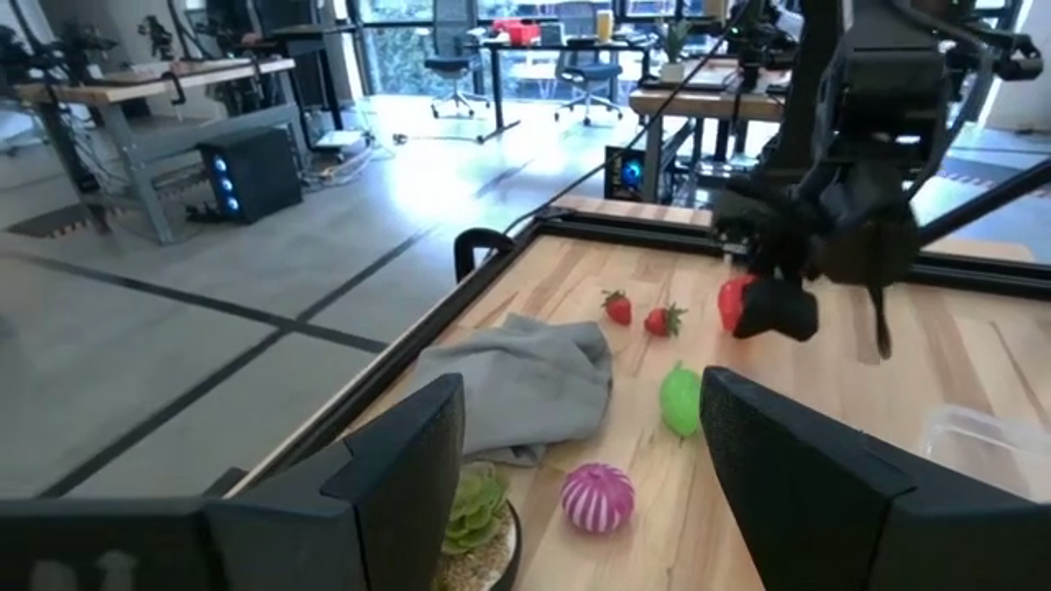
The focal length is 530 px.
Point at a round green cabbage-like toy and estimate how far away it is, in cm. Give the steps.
Location: (680, 386)
Endpoints: (680, 361), (680, 435)
Span in the image = 435 - 361 = 74 px
Physical span ≈ 7.3 cm
Depth = focal length × physical span / span in the image = 530 × 7.3 / 74 = 52.3 cm
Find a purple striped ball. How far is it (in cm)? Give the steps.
Location: (596, 490)
Endpoints: (562, 498), (633, 498)
Span in the image = 633 - 562 = 71 px
Physical span ≈ 5.3 cm
Depth = focal length × physical span / span in the image = 530 × 5.3 / 71 = 39.6 cm
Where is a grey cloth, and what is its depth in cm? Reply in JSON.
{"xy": [534, 366], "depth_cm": 50.9}
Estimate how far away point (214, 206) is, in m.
3.42
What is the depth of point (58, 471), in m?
1.62
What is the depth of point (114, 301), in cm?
253.7
